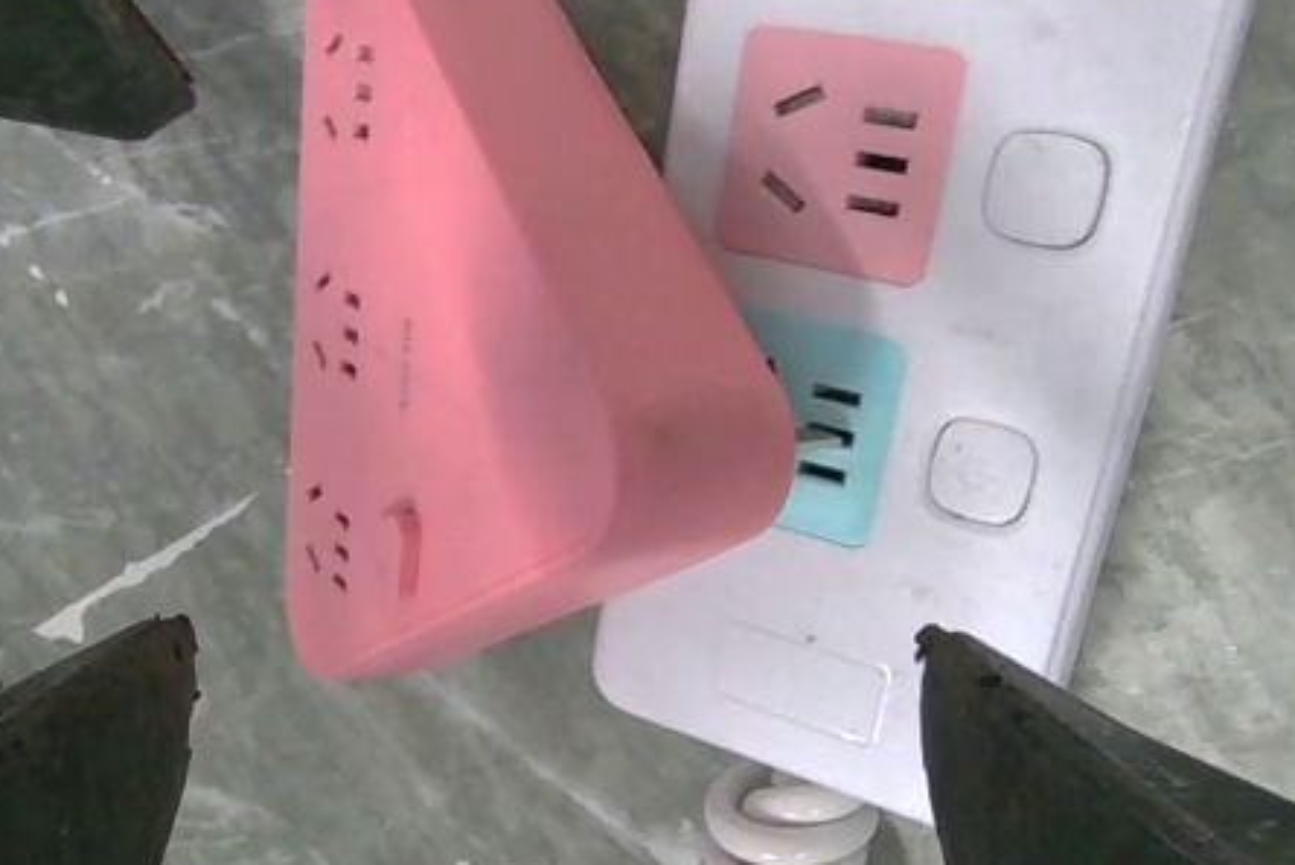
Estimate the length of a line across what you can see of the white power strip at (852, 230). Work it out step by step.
True size ≈ 7.6 cm
Endpoints: (670, 181), (1167, 315)
Size in pixels = sqrt((1167 - 670)^2 + (315 - 181)^2) = 515 px
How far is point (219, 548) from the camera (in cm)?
31.2
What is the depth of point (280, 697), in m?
0.31
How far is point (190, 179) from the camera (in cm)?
28.8
